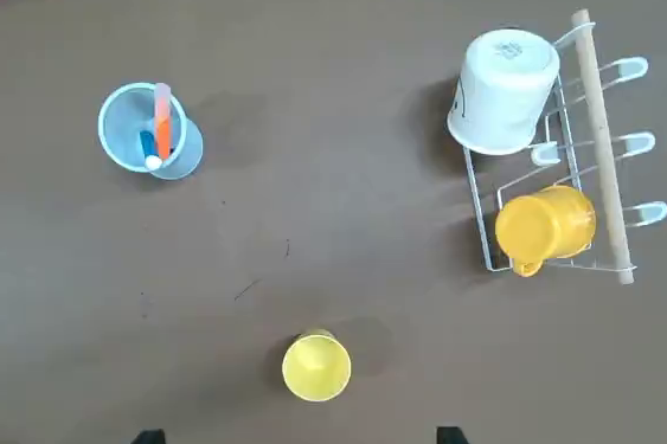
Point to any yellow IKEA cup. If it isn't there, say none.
column 316, row 366

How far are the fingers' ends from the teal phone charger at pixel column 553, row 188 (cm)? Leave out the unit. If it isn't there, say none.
none

